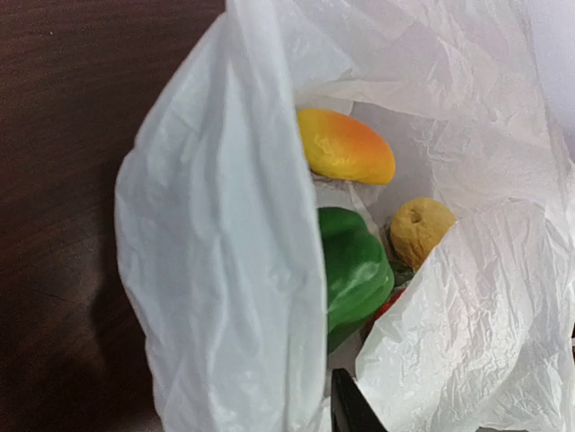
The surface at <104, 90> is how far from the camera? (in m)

About 0.170 m

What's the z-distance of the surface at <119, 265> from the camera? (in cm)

About 13.7 cm

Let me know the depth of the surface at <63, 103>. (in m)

About 0.149 m

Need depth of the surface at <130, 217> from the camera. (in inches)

About 5.5 in

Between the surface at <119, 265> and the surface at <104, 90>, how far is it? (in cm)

About 12.9 cm

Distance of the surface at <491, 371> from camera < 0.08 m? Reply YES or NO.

NO

